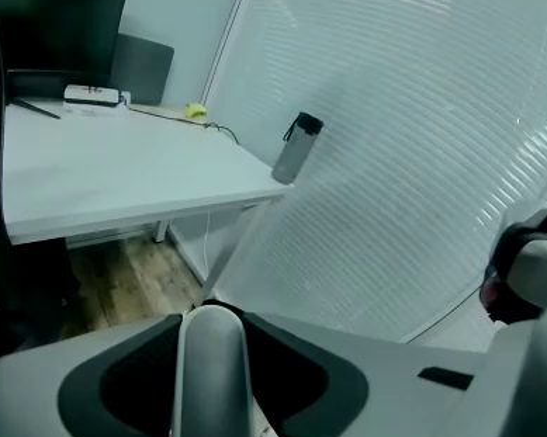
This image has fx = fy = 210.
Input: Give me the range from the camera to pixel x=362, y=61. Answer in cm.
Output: approx. 52.4 centimeters
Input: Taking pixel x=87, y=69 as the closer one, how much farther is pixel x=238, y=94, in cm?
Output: approx. 42.0 centimeters
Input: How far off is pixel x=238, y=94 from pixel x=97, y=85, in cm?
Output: approx. 52.5 centimeters
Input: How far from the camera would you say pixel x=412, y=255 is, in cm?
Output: approx. 55.8 centimeters
